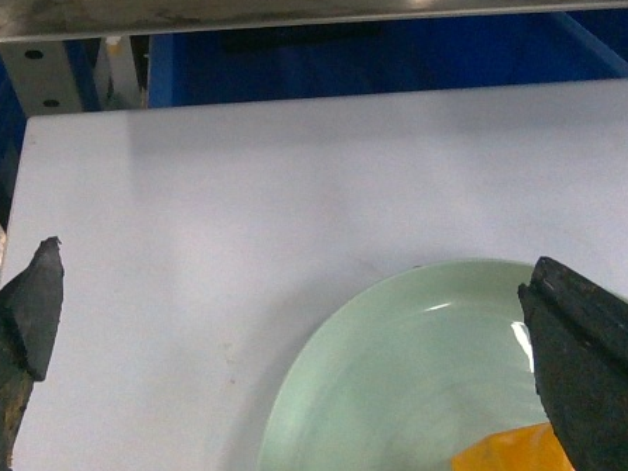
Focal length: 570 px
* **end effector move to the pale green plate at column 417, row 369 (L/R, U/D, F/B):** Right 2.4 inches, down 4.5 inches, forward 3.0 inches
